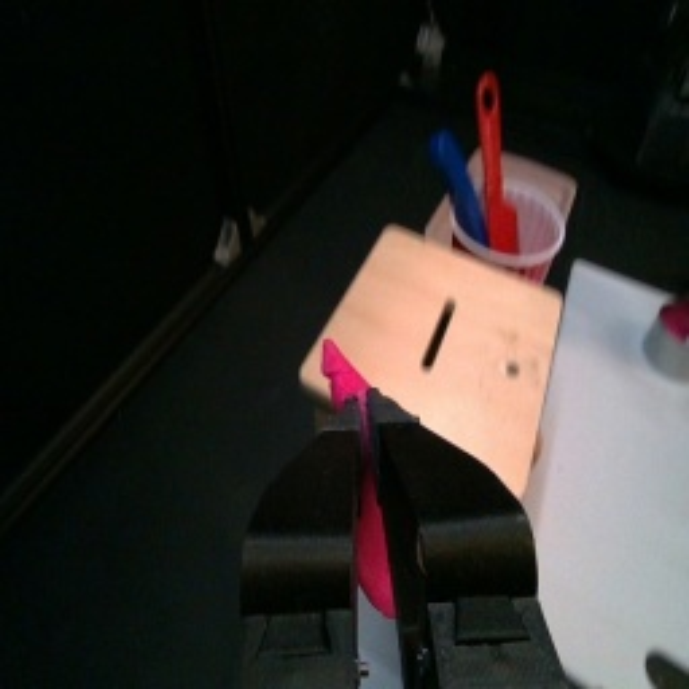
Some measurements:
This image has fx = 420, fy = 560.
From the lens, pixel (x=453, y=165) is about 0.335 m away.
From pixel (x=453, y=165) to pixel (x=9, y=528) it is 0.417 m.
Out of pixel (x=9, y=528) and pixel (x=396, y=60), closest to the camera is pixel (x=9, y=528).
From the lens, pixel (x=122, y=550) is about 0.326 m away.
